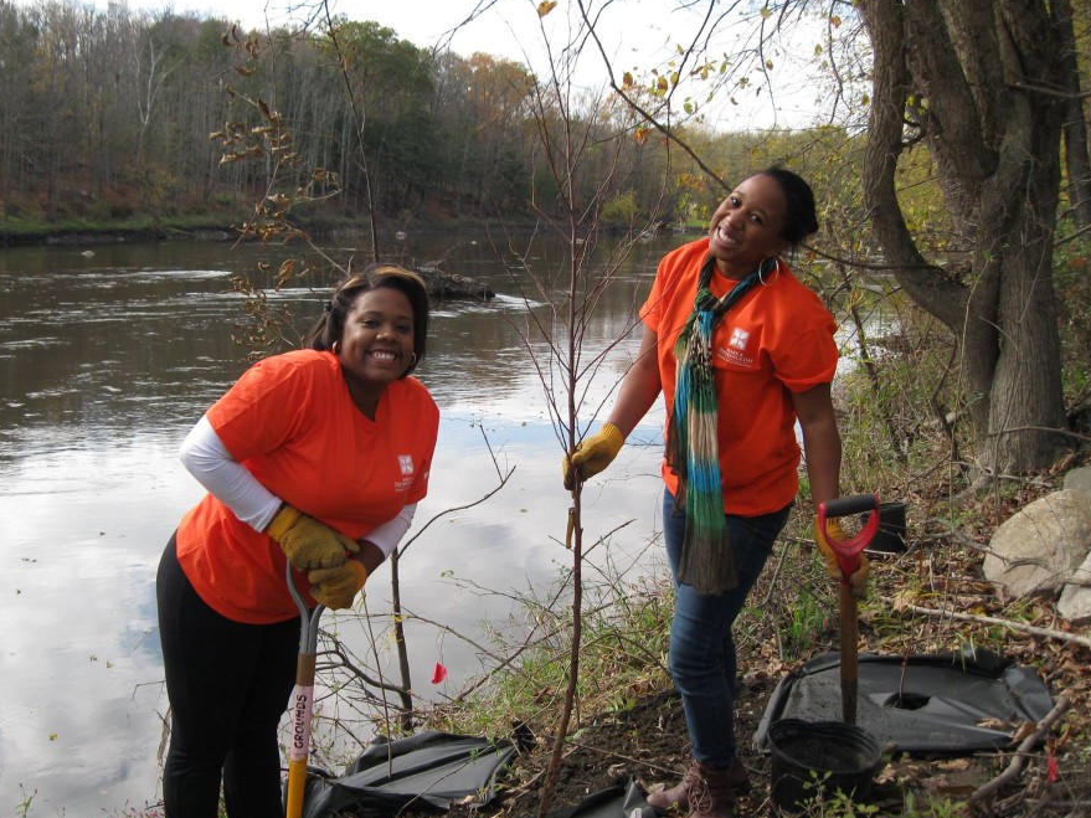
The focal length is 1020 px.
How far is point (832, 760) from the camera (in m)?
2.545
